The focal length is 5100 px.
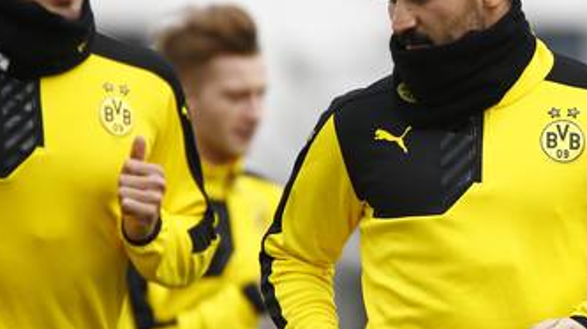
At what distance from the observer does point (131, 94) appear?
14.9 metres

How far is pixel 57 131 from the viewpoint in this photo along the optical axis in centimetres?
1459

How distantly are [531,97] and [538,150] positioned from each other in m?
0.23

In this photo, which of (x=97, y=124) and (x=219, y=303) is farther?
(x=219, y=303)

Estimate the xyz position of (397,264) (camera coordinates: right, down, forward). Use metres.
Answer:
(0.27, 0.26, 13.34)

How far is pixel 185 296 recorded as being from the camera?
17517 mm

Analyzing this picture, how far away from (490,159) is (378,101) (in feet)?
1.53

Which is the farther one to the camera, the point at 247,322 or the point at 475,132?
the point at 247,322

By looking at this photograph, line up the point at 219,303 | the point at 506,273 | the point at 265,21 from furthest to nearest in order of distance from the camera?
1. the point at 265,21
2. the point at 219,303
3. the point at 506,273

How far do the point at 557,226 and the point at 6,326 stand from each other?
2059 millimetres

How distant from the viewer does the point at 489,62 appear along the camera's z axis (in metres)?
13.2

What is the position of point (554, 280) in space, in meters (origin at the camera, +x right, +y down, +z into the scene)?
(0.67, 0.30, 13.17)

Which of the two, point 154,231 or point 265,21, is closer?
point 154,231

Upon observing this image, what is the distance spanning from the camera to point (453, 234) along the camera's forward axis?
1319 cm

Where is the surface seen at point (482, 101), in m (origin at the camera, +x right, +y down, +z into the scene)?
(0.49, -0.17, 13.35)

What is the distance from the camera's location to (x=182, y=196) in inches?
599

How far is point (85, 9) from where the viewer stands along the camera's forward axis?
1486 centimetres

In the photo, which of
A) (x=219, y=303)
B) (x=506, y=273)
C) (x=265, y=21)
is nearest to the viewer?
(x=506, y=273)

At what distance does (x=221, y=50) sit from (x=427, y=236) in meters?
5.08

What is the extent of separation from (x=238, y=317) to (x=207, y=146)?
75 cm

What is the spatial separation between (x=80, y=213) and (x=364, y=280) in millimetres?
1285

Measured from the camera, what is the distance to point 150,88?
15026 mm

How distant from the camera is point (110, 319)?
15.1 meters
